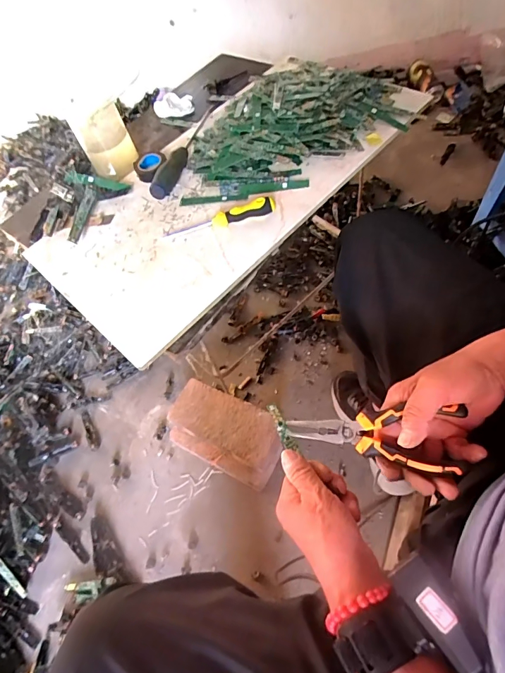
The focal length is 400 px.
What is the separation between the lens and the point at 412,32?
1.067 meters

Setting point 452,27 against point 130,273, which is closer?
point 130,273

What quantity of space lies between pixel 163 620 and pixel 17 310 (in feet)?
3.219

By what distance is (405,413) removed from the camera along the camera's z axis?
0.346 m

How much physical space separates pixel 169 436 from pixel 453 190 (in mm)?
927

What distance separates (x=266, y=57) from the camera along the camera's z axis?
1.219 m

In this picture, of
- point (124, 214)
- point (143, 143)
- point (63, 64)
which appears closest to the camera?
point (124, 214)

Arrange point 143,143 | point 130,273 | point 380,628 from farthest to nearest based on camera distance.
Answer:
point 143,143
point 130,273
point 380,628

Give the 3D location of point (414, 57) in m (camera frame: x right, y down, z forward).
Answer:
(0.435, -0.749, 1.067)

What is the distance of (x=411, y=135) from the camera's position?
107.8 centimetres

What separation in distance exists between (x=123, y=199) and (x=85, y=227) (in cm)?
7.2

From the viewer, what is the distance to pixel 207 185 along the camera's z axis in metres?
0.575

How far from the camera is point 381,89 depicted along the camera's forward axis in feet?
1.977

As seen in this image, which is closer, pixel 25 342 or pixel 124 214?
pixel 124 214

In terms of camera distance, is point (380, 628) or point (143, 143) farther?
point (143, 143)

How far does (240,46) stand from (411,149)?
0.609m

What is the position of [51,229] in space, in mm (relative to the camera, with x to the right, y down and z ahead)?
(-292, -155, 576)

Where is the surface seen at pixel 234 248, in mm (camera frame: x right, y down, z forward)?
(-23, -114, 514)

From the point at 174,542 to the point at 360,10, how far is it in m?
1.333

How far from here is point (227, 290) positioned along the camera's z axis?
0.491 m

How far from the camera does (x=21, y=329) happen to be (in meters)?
0.998

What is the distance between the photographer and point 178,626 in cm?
30.4

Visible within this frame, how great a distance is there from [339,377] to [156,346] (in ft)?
1.583
